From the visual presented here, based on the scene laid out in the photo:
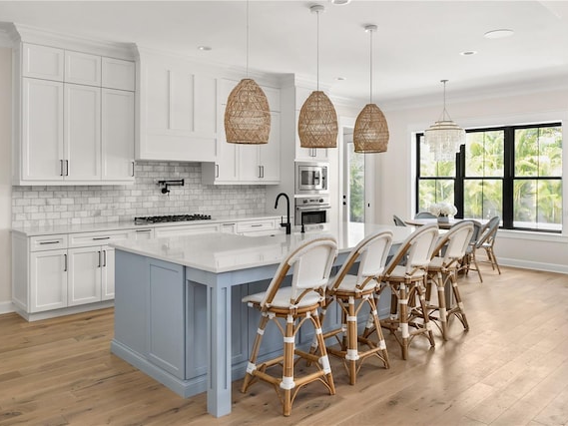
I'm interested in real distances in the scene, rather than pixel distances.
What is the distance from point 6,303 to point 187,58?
3208mm

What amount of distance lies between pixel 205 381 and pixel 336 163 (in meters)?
5.34

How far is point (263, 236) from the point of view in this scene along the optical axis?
3.98 meters

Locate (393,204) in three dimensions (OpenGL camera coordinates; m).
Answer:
(1.93, 0.16, -8.89)

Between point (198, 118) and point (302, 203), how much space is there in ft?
6.07

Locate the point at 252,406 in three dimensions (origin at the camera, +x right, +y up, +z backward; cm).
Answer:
(-18, -110, -287)

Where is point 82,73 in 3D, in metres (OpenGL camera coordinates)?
(-2.03, 1.41, -5.03)

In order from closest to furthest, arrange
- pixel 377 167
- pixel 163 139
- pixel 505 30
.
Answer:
pixel 505 30, pixel 163 139, pixel 377 167

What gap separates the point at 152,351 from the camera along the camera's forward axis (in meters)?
3.27

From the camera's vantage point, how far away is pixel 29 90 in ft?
15.5

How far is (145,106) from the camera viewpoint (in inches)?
213

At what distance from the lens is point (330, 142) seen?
13.3 feet

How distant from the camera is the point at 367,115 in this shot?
437cm

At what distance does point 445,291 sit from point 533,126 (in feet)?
12.7

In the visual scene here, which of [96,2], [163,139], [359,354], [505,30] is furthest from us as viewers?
[163,139]

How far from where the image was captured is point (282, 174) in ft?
22.7

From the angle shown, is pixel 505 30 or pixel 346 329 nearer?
pixel 346 329

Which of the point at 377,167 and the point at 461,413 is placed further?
the point at 377,167

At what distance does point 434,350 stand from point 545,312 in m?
1.79

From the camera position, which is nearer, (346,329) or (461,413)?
(461,413)

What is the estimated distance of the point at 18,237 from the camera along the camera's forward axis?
4.75 metres

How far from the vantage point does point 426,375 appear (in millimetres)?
3337

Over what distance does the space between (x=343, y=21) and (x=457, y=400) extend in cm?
319
